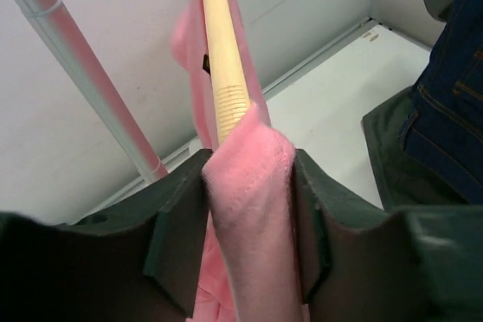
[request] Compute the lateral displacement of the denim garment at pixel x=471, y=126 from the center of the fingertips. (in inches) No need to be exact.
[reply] Roughly 9 in right for the denim garment at pixel x=471, y=126.
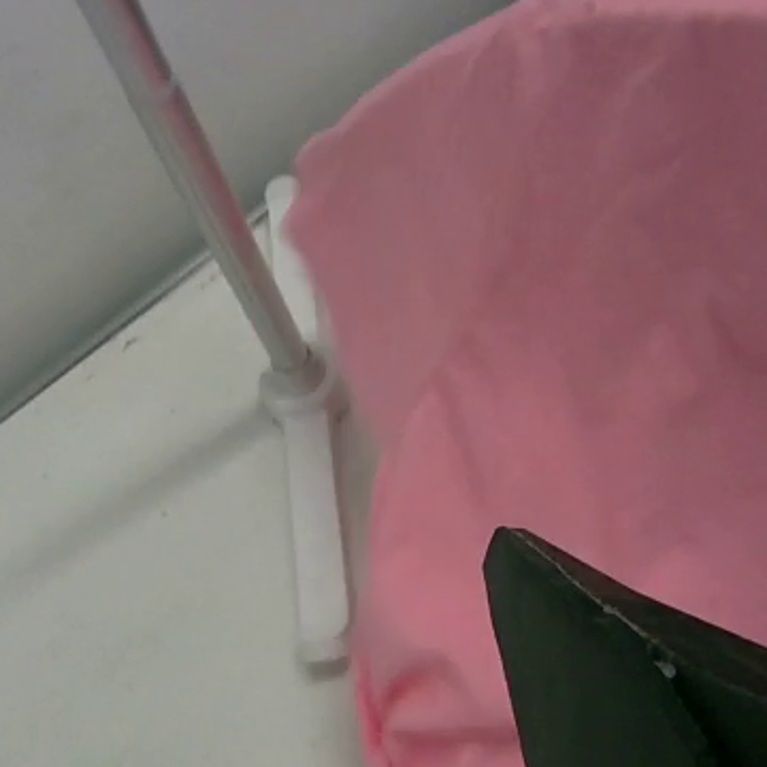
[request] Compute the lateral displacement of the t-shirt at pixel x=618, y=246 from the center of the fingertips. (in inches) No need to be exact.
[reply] Roughly 5 in right for the t-shirt at pixel x=618, y=246.
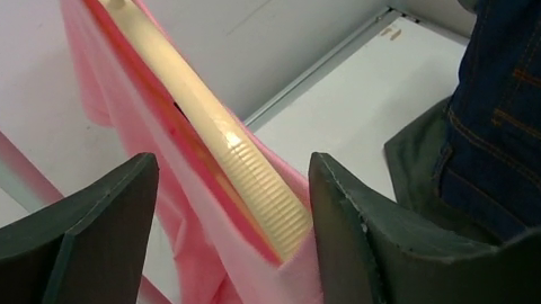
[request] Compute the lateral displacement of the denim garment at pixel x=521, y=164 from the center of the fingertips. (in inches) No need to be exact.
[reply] Roughly 9 in right for the denim garment at pixel x=521, y=164.
